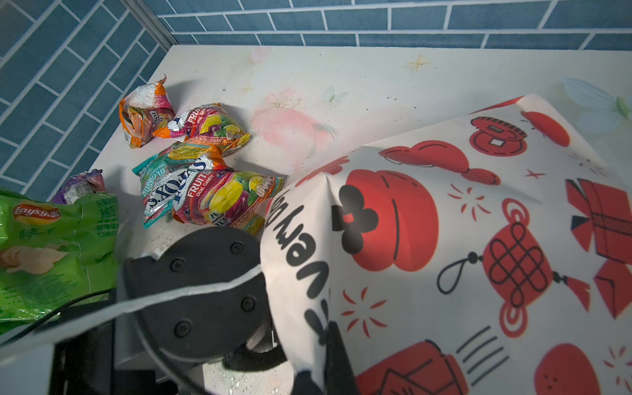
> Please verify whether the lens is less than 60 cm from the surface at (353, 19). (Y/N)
Y
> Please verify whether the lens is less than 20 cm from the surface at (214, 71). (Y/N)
N
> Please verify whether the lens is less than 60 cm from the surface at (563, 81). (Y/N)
Y
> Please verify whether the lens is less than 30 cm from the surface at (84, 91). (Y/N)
N
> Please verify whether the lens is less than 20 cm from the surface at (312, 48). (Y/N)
N
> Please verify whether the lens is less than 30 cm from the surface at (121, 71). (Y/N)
N
